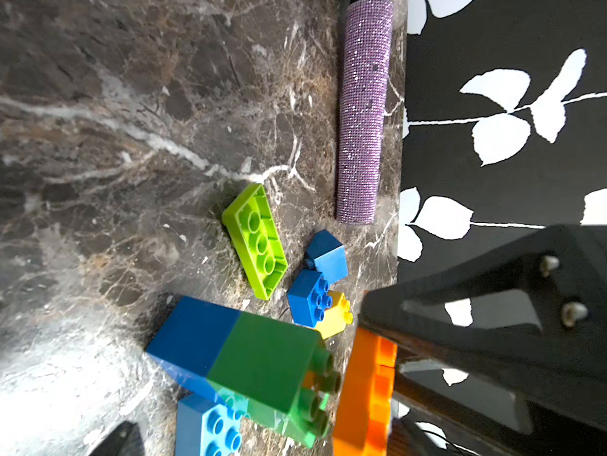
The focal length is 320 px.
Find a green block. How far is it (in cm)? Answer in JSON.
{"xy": [247, 219], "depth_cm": 18.9}
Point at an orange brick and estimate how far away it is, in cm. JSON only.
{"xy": [362, 415], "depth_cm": 10.0}
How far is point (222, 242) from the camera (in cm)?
19.1
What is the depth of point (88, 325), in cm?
12.8
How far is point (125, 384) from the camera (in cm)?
14.4
